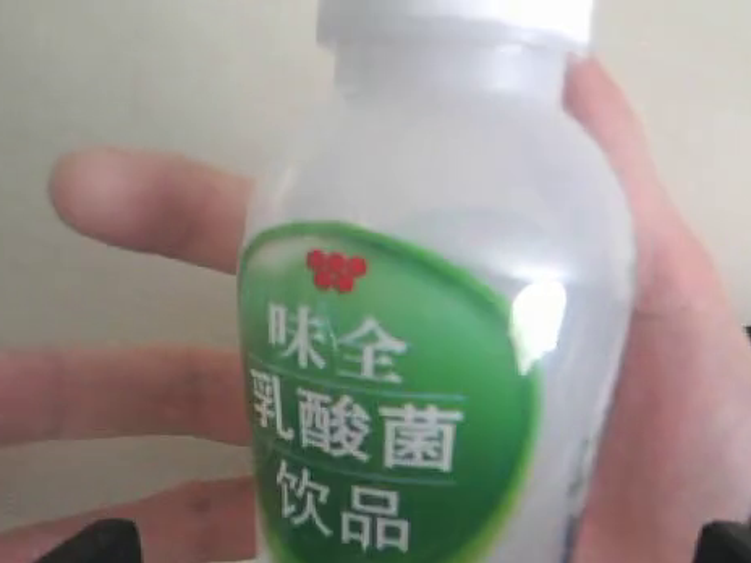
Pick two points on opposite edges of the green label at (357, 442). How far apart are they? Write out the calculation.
Physical size ≈ 4.1 cm
Edge pixels: (254, 453), (534, 424)
Size in pixels = √((534 − 254)² + (453 − 424)²) = 281 px
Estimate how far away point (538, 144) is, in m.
0.10
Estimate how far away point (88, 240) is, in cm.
22.4
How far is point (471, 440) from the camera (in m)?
0.10
